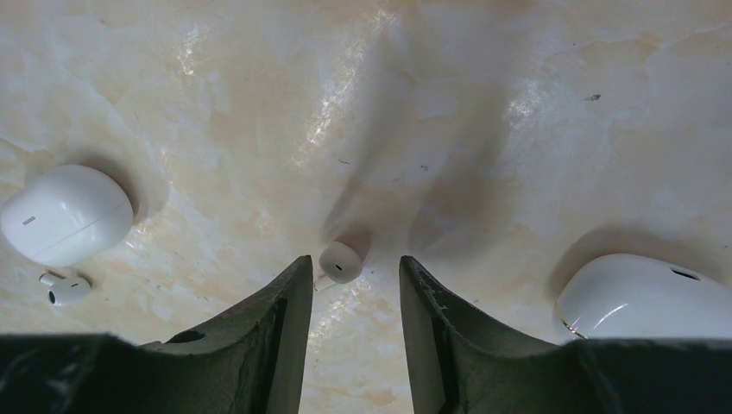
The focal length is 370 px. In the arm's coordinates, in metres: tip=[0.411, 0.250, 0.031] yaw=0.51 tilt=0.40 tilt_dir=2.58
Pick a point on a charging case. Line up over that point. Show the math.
Charging case: pixel (67, 216)
Spot straight below the gripper: (356, 260)
Offset right in the picture ≈ -0.117 m
Offset up in the picture ≈ 0.014 m
Picture right, in the arm's axes = (cos(yaw), sin(yaw)) = (cos(0.51), sin(0.51)) = (0.873, 0.488)
Picture up, in the arm's axes = (-sin(yaw), cos(yaw)) = (-0.488, 0.873)
Move = offset right · picture right + offset up · picture up = -0.117 · (0.873, 0.488) + 0.014 · (-0.488, 0.873) = (-0.109, -0.045) m
Target = tip + move = (0.411, 0.250) + (-0.109, -0.045) = (0.302, 0.205) m
Length of the move = √((-0.109)² + (-0.045)²) = 0.118 m
Lined up to begin with (within 0.02 m)? 0.118 ≥ 0.02, so no
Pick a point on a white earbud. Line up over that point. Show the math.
White earbud: pixel (69, 289)
Spot straight below the gripper: (356, 260)
Offset right in the picture ≈ -0.163 m
Offset up in the picture ≈ -0.050 m
Picture right, in the arm's axes = (cos(yaw), sin(yaw)) = (cos(0.51), sin(0.51)) = (0.873, 0.488)
Picture up, in the arm's axes = (-sin(yaw), cos(yaw)) = (-0.488, 0.873)
Move = offset right · picture right + offset up · picture up = -0.163 · (0.873, 0.488) + (-0.050) · (-0.488, 0.873) = (-0.118, -0.123) m
Target = tip + move = (0.411, 0.250) + (-0.118, -0.123) = (0.293, 0.127) m
Length of the move = √((-0.118)² + (-0.123)²) = 0.170 m
Lined up to begin with (within 0.02 m)? 0.170 ≥ 0.02, so no
